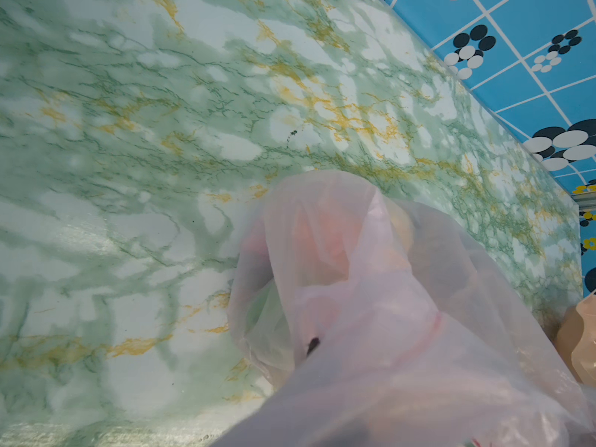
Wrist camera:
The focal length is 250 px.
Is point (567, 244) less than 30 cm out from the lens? No
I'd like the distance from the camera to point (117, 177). ~19.8 cm
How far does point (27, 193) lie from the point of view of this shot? ~17.9 cm
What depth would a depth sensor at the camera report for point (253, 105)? ~24.5 cm
